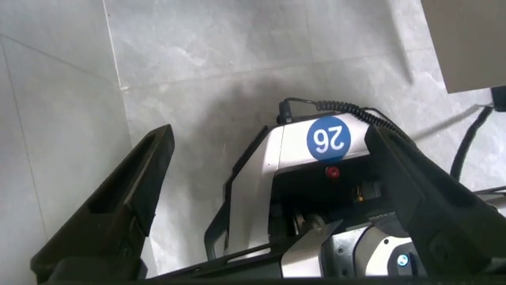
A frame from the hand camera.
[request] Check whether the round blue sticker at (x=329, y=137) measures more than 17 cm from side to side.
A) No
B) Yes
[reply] A
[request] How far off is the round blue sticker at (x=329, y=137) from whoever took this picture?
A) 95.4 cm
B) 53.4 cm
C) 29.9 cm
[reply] B
